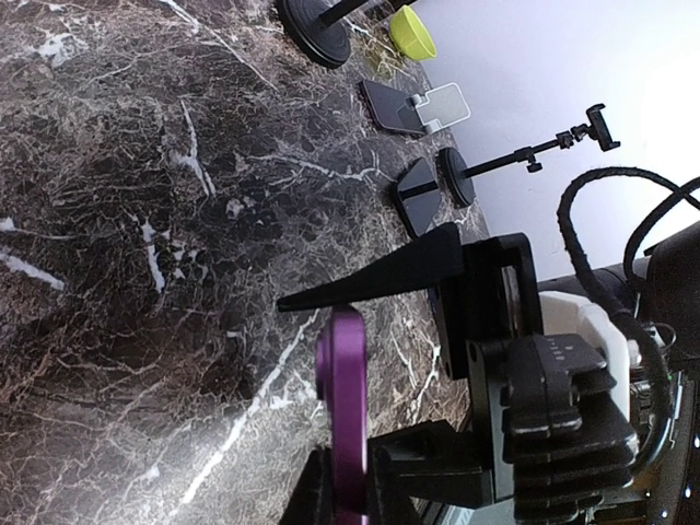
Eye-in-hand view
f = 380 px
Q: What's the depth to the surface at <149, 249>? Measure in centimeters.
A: 18.5 centimeters
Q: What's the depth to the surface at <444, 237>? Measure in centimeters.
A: 13.2 centimeters
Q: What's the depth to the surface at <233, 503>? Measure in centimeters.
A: 18.1 centimeters
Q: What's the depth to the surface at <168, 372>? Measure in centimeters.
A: 17.7 centimeters
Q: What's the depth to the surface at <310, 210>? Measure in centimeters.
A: 30.1 centimeters
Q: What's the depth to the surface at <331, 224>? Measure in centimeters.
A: 32.0 centimeters
